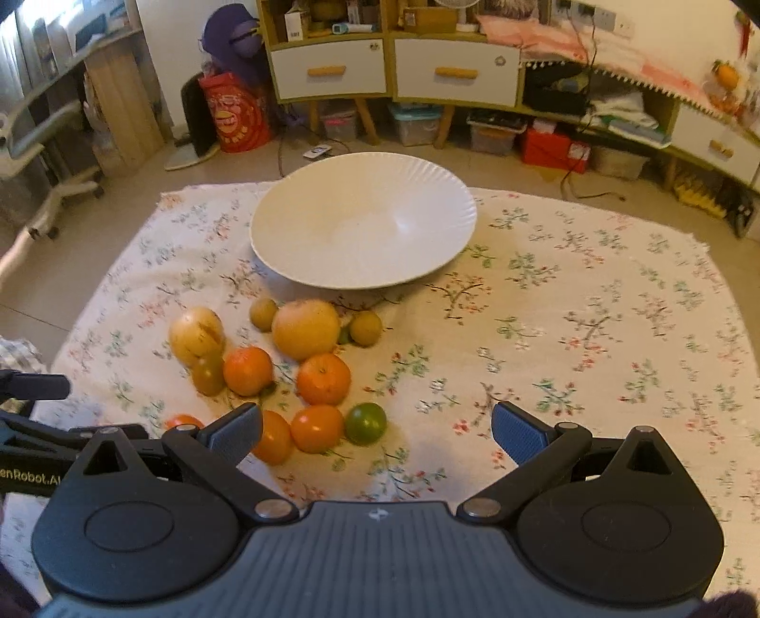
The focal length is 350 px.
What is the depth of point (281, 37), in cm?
83.2
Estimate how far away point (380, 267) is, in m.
0.30
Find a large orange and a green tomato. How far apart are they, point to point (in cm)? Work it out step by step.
Large orange: at (323, 381), depth ≈ 23.2 cm
Green tomato: at (365, 421), depth ≈ 21.9 cm
Difference across the image ≈ 3.7 cm
Depth difference = 23.2 − 21.9 = 1.3 cm
Straight-line distance = √(difference across the image² + depth difference²) = √(3.7² + 1.3²) = 3.9 cm
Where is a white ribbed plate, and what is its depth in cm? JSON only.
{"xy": [362, 219], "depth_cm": 36.0}
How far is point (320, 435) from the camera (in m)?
0.22
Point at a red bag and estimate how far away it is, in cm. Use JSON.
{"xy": [238, 110], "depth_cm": 107.6}
